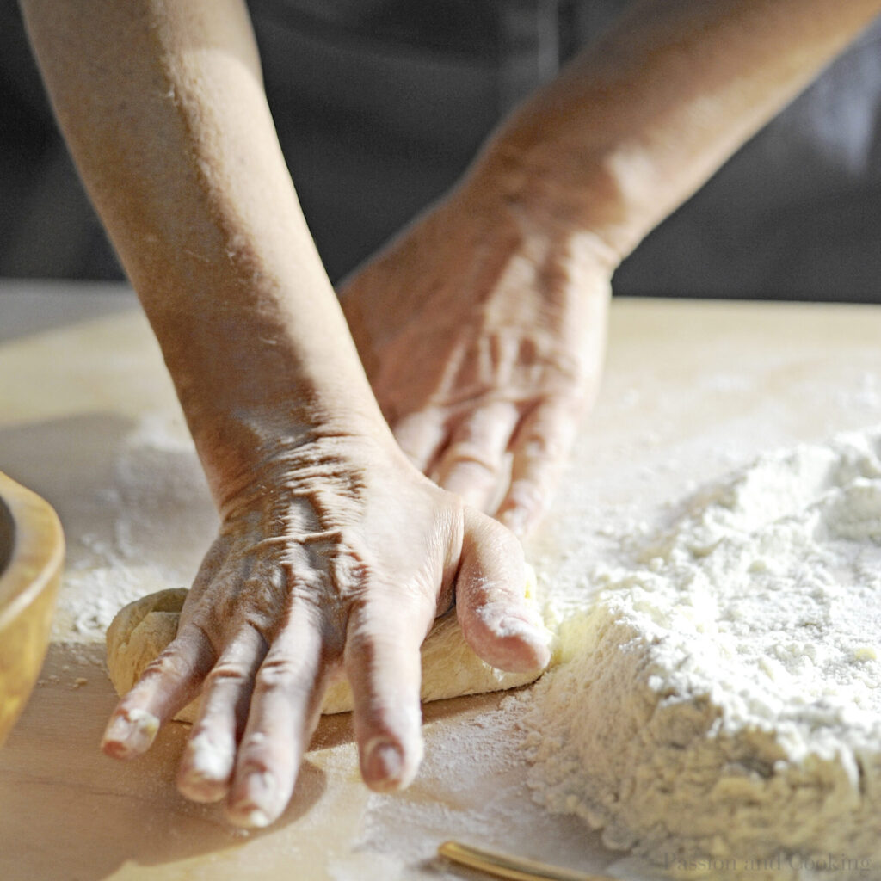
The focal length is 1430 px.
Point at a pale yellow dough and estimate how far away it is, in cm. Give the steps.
Position in the image: (438, 656)
Opposite edges: (107, 638), (540, 674)
Size in pixels = √((540 − 107)² + (674 − 638)²) = 434 px
Actual size ≈ 17.0 cm
Distance = focal length × actual size / size in pixels = 1430 × 17.0 / 434 = 56.0 cm
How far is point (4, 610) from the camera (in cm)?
42.3
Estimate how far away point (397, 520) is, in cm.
56.1
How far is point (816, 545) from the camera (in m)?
0.612
